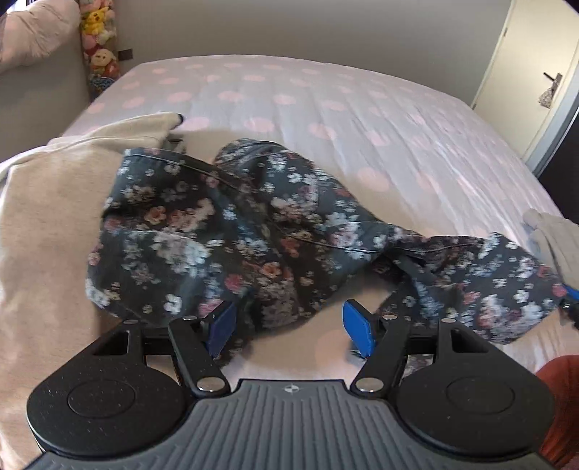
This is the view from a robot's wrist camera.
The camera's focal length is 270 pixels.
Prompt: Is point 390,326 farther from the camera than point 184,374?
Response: Yes.

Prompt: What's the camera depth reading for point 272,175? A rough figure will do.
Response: I'd estimate 35 centimetres.

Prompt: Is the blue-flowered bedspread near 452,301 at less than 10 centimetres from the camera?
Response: I can't see the blue-flowered bedspread here.

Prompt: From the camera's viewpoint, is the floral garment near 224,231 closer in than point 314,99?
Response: Yes.

